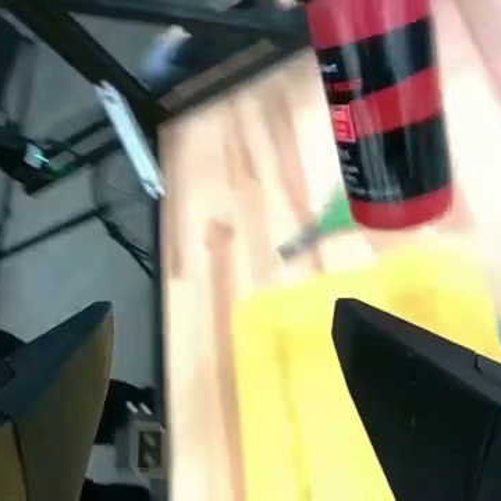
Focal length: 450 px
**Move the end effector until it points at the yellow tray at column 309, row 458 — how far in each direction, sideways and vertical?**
3.5 in to the right, 9.5 in down

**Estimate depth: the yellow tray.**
~14.8 in

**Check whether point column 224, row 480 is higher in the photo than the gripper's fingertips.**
no

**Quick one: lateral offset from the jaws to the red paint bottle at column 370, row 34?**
1.5 in to the right

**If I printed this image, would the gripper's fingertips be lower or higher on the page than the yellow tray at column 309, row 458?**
higher

